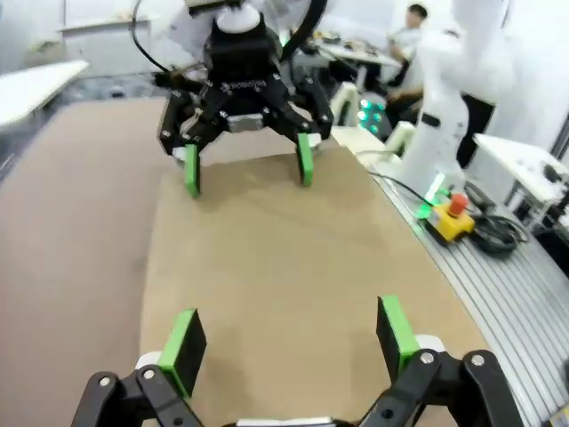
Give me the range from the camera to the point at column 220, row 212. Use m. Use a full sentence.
The point at column 220, row 212 appears at a camera distance of 0.241 m.

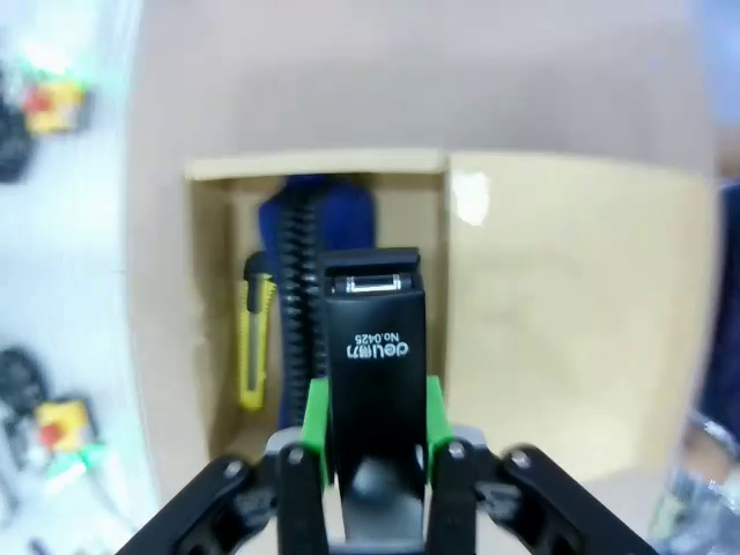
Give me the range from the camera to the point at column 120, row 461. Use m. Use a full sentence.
The point at column 120, row 461 appears at a camera distance of 0.558 m.

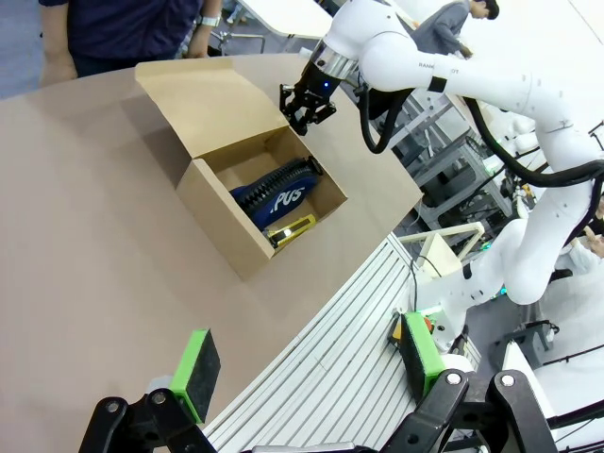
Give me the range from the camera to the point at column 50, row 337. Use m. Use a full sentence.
The point at column 50, row 337 appears at a camera distance of 0.318 m.

